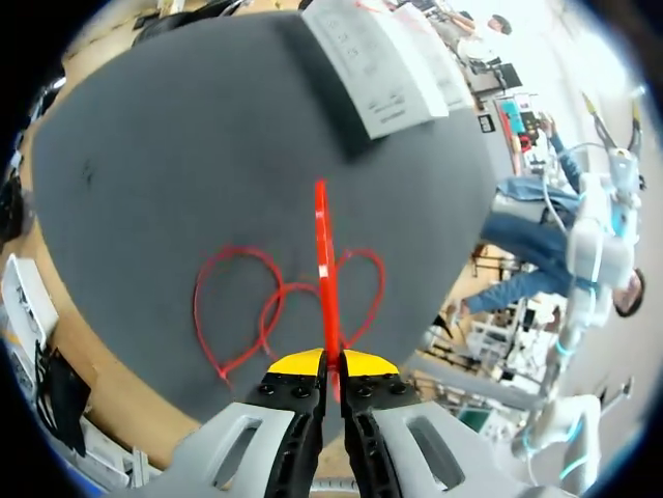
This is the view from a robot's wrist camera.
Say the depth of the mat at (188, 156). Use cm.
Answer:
15.7
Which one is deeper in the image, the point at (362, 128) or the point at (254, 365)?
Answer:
point at (362, 128)
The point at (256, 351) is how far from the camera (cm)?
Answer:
21.7
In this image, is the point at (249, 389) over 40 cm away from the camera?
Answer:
No.
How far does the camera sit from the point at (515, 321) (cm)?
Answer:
236.5
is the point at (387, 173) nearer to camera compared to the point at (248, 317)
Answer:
No.
